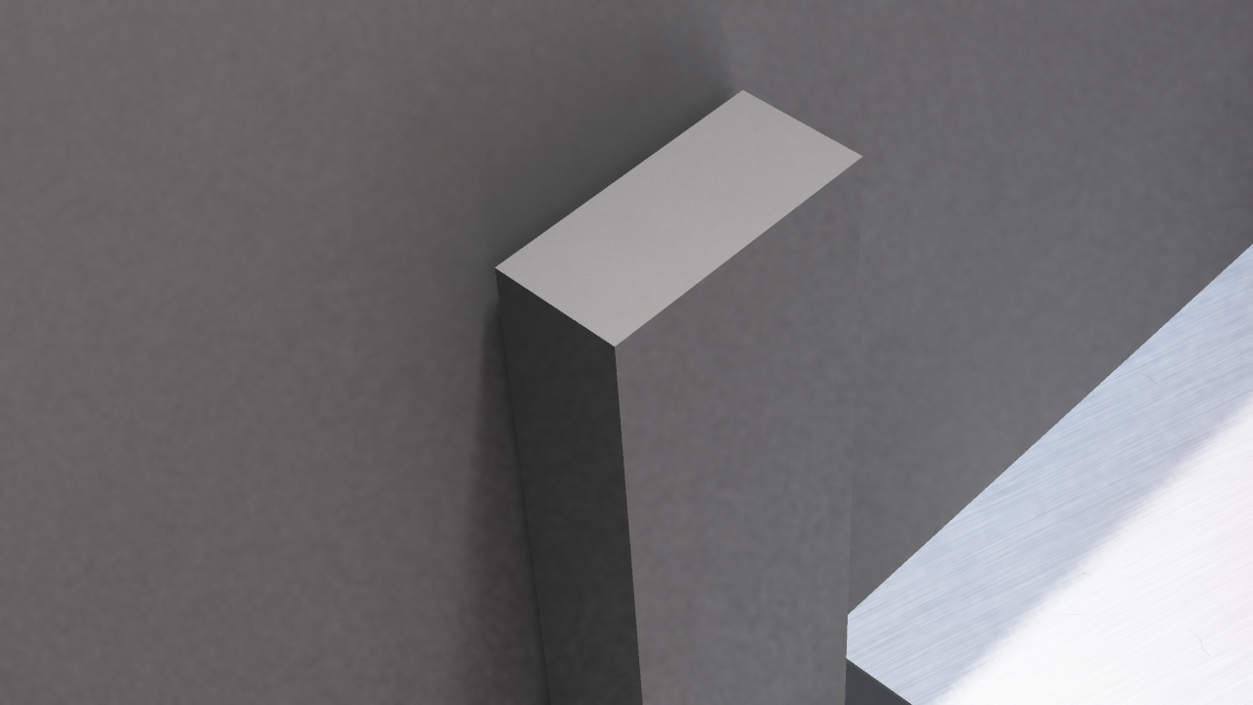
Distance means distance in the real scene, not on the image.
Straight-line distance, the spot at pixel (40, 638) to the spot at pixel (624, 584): 9.9cm.
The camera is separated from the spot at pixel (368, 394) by 32.4cm.
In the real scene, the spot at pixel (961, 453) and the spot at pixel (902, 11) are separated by 14.3cm, point to point.
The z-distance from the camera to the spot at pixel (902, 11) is 38.3cm.
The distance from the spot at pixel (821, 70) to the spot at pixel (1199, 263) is 20.8cm.
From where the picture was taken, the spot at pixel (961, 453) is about 49.7cm away.
